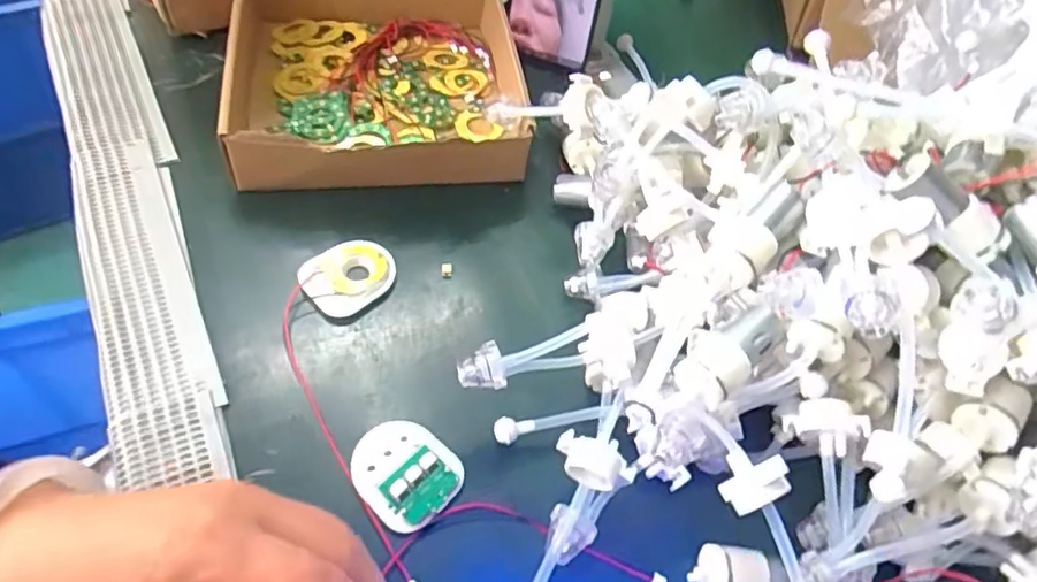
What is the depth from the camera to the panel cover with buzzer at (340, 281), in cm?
43.9
